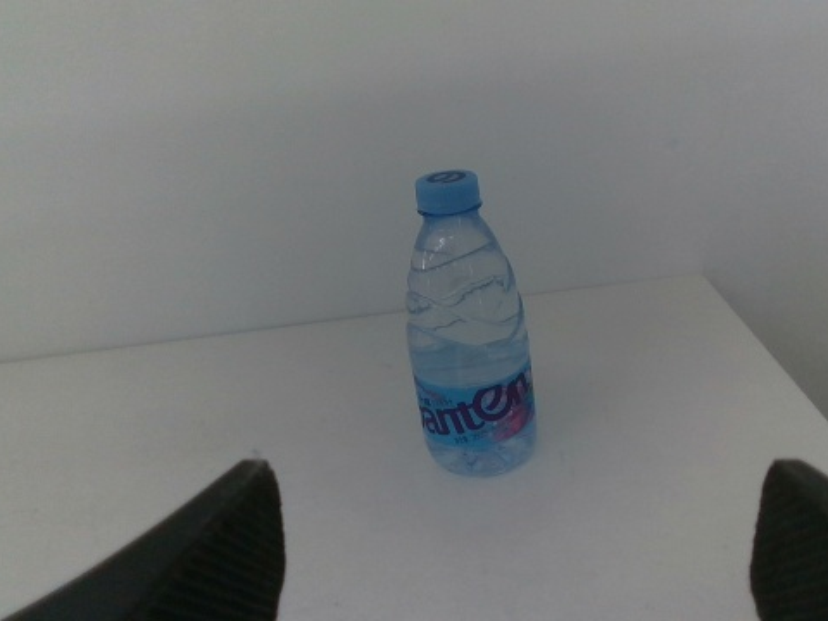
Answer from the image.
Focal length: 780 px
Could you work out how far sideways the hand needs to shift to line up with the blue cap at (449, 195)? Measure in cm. 2 left
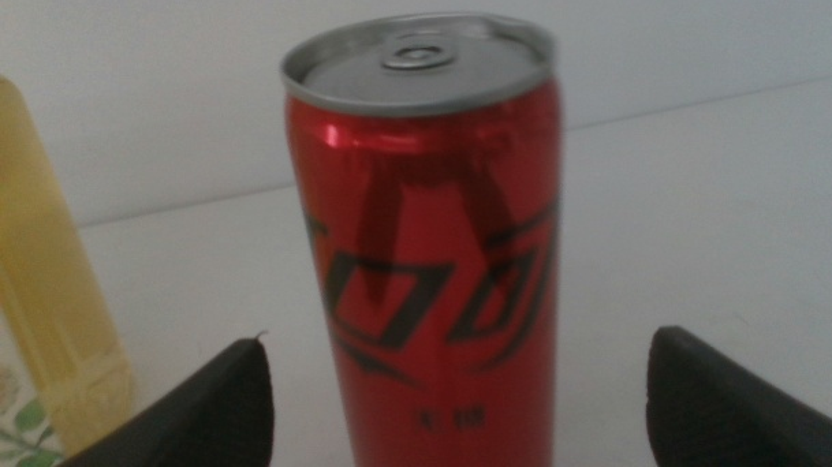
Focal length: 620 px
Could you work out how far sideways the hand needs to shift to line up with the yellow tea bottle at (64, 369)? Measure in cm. 13 left
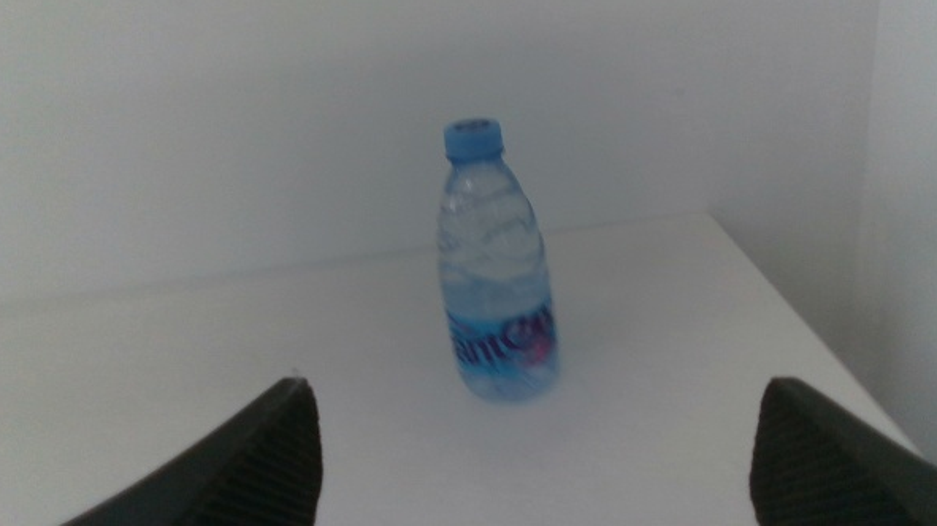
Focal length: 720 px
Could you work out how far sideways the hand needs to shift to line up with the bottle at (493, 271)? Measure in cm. 1 left
